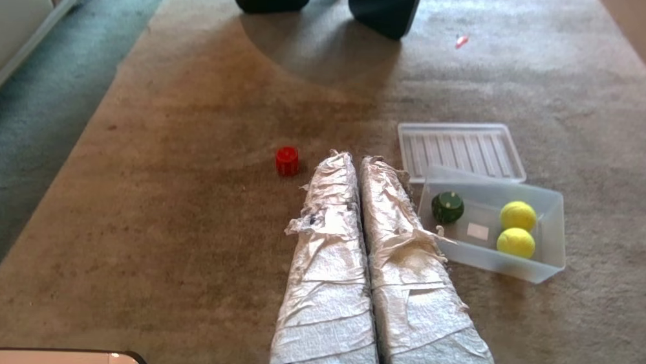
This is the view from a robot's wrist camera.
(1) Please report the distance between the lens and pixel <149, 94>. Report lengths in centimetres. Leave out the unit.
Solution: 111.9
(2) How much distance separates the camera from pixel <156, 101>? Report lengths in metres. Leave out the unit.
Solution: 1.100
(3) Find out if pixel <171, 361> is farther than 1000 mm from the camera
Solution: no
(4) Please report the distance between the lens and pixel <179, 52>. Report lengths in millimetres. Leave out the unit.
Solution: 1243
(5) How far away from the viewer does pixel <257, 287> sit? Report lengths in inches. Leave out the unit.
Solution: 30.2
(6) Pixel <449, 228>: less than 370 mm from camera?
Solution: no
